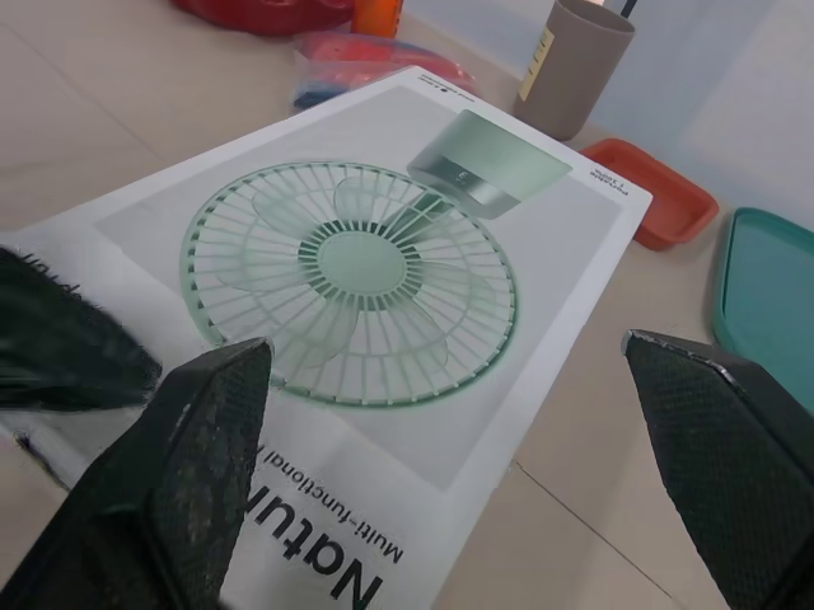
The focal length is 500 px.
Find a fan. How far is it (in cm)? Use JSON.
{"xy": [379, 291], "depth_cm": 15.5}
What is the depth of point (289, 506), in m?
0.108
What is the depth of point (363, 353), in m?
0.138
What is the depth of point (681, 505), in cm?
7.9
